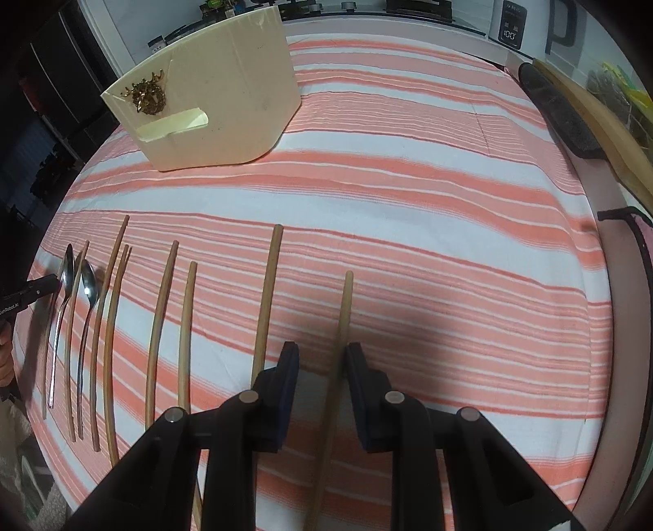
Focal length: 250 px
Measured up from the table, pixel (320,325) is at 0.0 centimeters.
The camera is 13.2 centimeters above the table.
